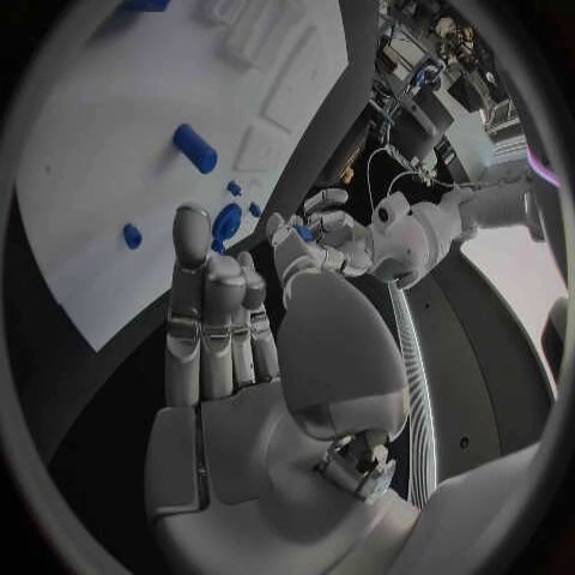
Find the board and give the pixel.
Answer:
(108, 120)

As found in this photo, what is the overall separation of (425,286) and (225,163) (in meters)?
2.50

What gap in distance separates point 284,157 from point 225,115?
0.18 meters

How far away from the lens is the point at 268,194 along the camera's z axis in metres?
0.34

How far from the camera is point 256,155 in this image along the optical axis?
0.19 m

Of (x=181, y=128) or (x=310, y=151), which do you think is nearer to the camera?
(x=181, y=128)

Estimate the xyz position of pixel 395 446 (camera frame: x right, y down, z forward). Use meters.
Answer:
(0.843, 0.944, 0.795)

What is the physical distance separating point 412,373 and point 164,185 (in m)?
2.01

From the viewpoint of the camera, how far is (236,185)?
19.6 cm

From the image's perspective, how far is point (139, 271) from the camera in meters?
0.14

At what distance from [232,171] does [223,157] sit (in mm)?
33

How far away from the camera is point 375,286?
1979 millimetres

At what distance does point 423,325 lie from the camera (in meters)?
1.47

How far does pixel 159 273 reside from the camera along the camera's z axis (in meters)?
0.18

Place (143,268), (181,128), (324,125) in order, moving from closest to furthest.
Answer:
(181,128) < (143,268) < (324,125)

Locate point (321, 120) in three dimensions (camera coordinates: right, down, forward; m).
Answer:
(0.088, -0.300, 0.282)

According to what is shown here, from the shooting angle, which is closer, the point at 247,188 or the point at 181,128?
the point at 181,128

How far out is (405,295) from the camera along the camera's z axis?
6.659 ft
